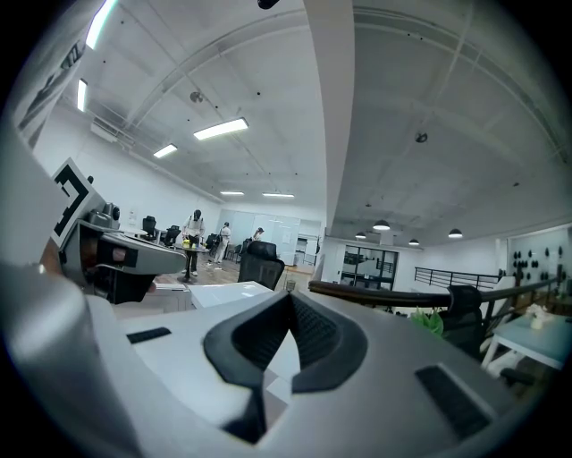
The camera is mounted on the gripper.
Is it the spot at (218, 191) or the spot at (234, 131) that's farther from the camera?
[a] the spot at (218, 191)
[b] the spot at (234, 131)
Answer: a
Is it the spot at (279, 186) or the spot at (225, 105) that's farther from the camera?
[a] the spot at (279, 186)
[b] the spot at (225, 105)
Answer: a
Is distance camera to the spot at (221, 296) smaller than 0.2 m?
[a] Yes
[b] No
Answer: b
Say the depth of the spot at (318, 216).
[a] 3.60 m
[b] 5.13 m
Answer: b
